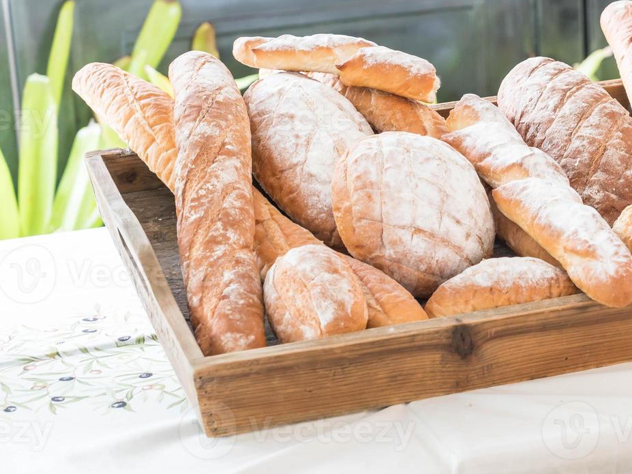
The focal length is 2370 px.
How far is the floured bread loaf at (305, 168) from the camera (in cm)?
217.6
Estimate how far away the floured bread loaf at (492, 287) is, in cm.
202.0
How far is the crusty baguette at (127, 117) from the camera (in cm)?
221.3
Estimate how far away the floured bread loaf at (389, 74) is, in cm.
222.0
